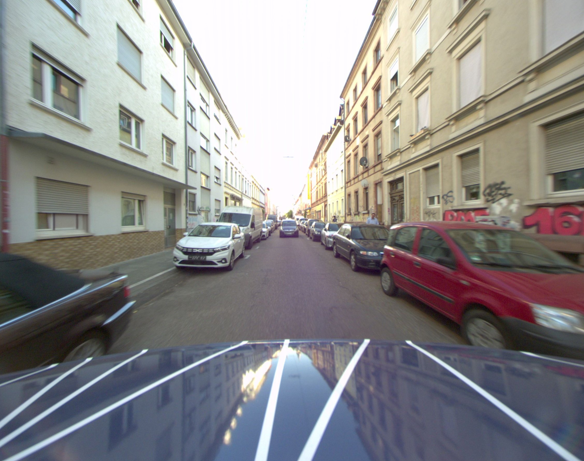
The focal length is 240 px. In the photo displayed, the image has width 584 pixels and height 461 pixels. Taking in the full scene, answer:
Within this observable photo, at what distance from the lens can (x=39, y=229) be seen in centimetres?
549

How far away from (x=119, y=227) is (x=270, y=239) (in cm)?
1337

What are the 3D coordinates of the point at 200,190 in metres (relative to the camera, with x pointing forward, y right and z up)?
(15.44, -6.06, 2.68)

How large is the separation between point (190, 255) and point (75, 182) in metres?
3.58

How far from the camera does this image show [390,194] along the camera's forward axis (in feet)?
47.6

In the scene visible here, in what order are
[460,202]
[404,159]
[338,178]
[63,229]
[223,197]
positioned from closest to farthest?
1. [63,229]
2. [460,202]
3. [404,159]
4. [223,197]
5. [338,178]

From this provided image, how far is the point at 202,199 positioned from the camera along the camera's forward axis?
15903 mm

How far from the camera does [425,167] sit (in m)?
10.5

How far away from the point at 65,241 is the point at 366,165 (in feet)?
56.3

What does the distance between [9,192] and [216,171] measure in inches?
590

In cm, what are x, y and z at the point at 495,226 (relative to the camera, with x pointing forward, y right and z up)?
(657, 555, 11)

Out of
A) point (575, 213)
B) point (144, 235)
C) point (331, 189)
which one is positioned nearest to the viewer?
point (575, 213)

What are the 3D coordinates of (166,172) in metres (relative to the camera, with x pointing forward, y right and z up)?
(10.95, -5.96, 2.74)

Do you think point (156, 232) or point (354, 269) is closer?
point (354, 269)

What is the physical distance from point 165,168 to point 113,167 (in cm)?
428

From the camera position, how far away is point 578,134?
17.1ft

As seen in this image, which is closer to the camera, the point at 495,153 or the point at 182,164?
the point at 495,153

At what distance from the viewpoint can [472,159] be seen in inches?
319

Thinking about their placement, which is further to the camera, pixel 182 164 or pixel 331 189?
pixel 331 189

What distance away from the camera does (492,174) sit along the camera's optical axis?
281 inches

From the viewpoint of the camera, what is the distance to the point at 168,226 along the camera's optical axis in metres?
11.8

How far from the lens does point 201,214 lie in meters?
15.8

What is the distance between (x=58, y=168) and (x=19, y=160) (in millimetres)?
878
